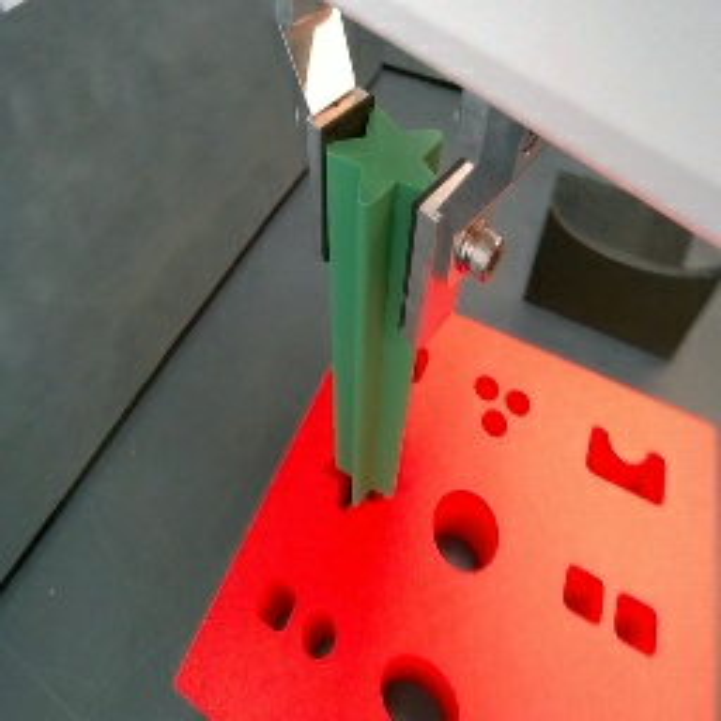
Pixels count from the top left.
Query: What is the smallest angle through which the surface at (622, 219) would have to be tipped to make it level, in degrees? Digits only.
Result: 51
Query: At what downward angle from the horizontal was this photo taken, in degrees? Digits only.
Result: 52
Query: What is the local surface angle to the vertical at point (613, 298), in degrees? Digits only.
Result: 0
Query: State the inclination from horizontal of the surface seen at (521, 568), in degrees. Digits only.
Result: 1
